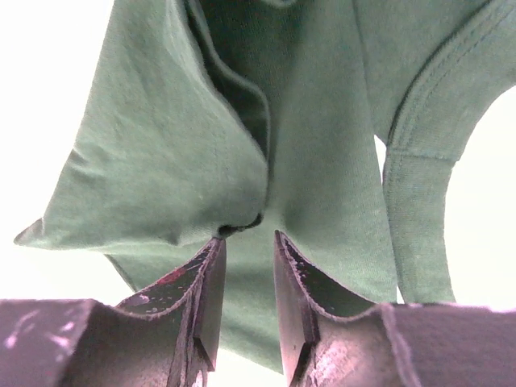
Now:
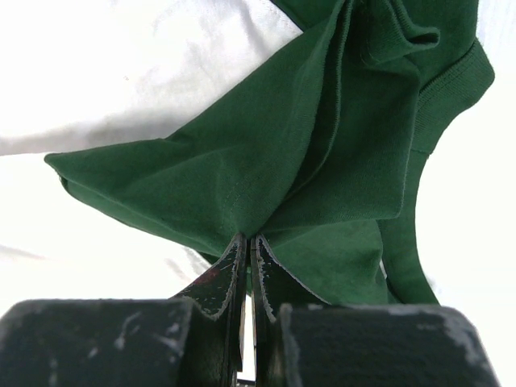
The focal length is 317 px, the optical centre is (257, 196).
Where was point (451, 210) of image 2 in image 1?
[510, 231]
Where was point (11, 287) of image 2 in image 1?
hidden
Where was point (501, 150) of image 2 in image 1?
out of view
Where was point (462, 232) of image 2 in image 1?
out of view
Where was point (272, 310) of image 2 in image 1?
on the gripper
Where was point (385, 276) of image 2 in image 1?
hidden
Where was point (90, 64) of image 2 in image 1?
out of view
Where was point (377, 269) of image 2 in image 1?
hidden
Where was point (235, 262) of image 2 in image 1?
on the gripper
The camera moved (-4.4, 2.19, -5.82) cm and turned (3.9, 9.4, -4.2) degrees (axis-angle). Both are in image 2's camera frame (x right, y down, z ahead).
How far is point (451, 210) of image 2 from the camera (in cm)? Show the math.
In image 1: (510, 231)
Lens distortion: small
Without the rotation = (510, 231) rotated by (-3.9, -9.4, 4.2) degrees = (433, 263)
Parallax in y = 263 - 210 = 53 px
Pixels from centre = 263 - 196 = 67 px
Depth = (focal length * move down - pixels from centre * move ahead) / parallax = (317 * 2.19 - 67 * (-5.82)) / 53 = (694.23 - (-389.94)) / 53 = 1084.17 / 53 = 20.5 cm
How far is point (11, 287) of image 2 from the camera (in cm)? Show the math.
In image 1: hidden, so can't triangulate
Depth by eye ≈ 34.4 cm
